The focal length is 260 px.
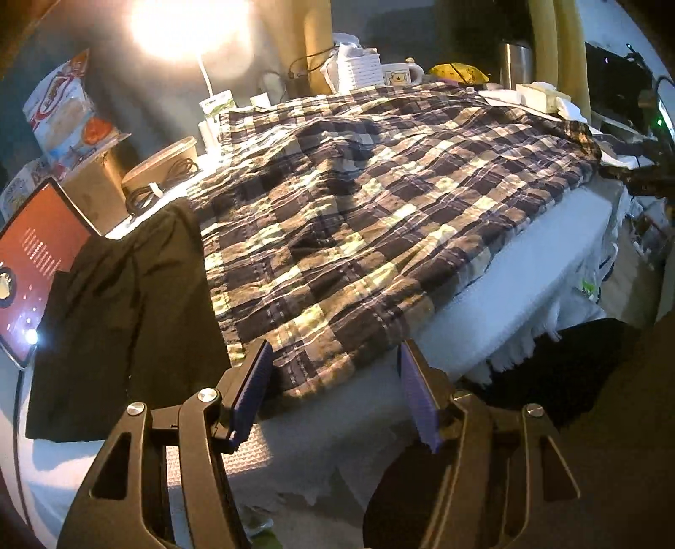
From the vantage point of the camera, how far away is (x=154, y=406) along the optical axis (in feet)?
0.358

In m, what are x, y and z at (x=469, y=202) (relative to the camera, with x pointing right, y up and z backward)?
(0.098, 0.055, -0.164)

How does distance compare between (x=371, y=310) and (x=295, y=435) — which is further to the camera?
(x=371, y=310)

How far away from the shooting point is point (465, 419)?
6.1cm

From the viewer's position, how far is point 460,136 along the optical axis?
0.224 meters

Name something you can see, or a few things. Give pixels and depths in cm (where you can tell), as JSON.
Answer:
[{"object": "tablet", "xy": [34, 257]}, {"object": "plaid pants", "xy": [380, 219], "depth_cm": 17.8}, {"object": "black garment", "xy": [127, 304], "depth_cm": 16.6}, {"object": "white tablecloth", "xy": [519, 270], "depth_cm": 13.5}]

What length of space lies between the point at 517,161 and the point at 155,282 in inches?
13.33

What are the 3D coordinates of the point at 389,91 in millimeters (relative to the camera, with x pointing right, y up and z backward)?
(101, 347, -381)

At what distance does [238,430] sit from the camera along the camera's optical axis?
67 millimetres

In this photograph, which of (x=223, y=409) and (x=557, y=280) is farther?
(x=557, y=280)

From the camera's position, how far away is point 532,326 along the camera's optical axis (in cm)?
12.7

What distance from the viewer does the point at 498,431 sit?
56mm

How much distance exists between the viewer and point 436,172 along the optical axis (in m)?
0.198

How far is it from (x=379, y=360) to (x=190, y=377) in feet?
0.340

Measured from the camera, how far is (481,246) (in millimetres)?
135

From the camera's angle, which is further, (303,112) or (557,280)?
(303,112)

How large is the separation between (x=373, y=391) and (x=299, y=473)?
0.178ft

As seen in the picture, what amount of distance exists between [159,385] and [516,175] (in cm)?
30.3
